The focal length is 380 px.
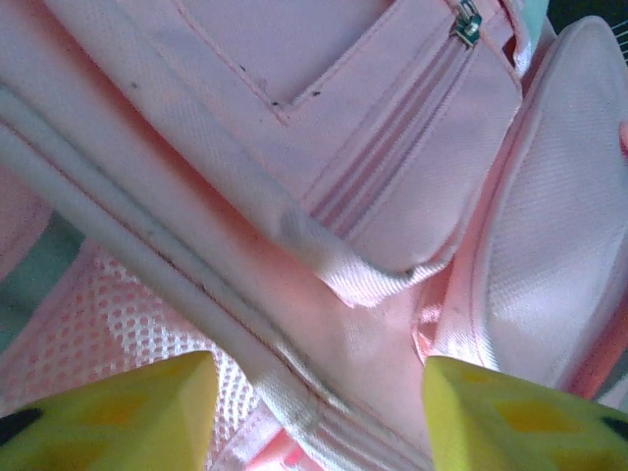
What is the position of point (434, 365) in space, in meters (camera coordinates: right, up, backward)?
(0.027, -0.029, -0.085)

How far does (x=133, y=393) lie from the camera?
70mm

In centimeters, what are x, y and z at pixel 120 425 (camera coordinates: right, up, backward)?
(-3.1, -3.0, -6.0)

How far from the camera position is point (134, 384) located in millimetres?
73

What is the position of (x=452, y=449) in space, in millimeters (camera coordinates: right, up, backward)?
(27, -42, -75)

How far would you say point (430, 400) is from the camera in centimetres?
8.8

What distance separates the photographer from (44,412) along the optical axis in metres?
0.063

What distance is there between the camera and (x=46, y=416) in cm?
6.2

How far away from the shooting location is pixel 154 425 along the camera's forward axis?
0.062 m

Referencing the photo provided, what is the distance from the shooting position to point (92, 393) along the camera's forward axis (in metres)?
0.070

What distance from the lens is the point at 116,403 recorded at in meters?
0.067

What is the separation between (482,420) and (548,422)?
0.038ft

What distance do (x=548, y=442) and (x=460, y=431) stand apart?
0.016 metres

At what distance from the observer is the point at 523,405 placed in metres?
0.068
